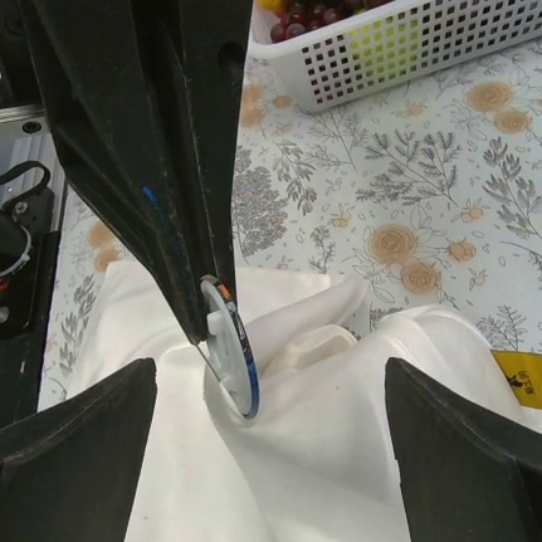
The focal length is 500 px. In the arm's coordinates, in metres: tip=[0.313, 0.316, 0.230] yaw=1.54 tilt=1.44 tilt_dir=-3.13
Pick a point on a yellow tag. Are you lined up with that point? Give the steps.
Yellow tag: at (528, 374)
Spot straight below the gripper: (268, 370)
Gap right in the image ≈ 0.102 m
Gap up in the image ≈ 0.046 m
Image right, in the arm's axes = (cos(yaw), sin(yaw)) = (cos(1.54), sin(1.54)) = (0.031, 1.000)
Image up, in the arm's axes = (-sin(yaw), cos(yaw)) = (-1.000, 0.031)
Move = gap right × image right + gap up × image up = 0.102 × (0.031, 1.000) + 0.046 × (-1.000, 0.031) = (-0.043, 0.103) m
Target = tip + move = (0.313, 0.316) + (-0.043, 0.103) = (0.270, 0.419) m
Length of the move = √((-0.043)² + 0.103²) = 0.112 m
Lined up (within 0.02 m)? 0.112 ≥ 0.02, so no
